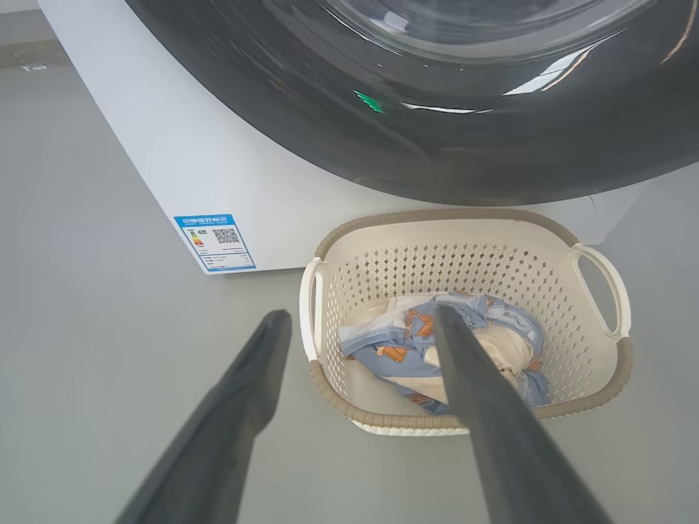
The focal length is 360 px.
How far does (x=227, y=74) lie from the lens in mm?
259

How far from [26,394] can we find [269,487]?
314 mm

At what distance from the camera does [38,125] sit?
77.4cm

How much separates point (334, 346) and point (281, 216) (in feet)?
0.51

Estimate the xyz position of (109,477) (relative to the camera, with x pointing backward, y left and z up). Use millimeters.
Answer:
(-382, 245, -221)

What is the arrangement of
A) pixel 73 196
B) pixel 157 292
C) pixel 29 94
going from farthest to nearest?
1. pixel 29 94
2. pixel 73 196
3. pixel 157 292

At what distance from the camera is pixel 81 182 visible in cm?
65.4

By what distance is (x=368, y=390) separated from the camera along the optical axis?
404mm

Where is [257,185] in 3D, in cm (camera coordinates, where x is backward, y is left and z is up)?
(-37.5, 9.4, 7.8)

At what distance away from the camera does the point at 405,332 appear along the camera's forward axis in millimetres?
386

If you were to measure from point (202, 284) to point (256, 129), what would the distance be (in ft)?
0.93

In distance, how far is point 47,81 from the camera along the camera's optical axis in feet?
2.92

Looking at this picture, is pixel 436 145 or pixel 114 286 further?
pixel 114 286

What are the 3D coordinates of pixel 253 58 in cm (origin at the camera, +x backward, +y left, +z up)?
(-25.3, 6.7, 14.2)

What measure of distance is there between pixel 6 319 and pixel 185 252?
0.24 m

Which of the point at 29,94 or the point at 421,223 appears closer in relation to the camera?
the point at 421,223

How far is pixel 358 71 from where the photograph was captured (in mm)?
266

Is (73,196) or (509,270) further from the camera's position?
(73,196)

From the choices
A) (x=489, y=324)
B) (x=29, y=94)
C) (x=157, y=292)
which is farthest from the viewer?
(x=29, y=94)

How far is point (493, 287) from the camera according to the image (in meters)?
0.46

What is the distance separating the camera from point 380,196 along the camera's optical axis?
394 mm

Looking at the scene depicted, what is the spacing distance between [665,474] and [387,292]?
0.35m

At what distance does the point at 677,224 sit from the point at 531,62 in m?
0.48
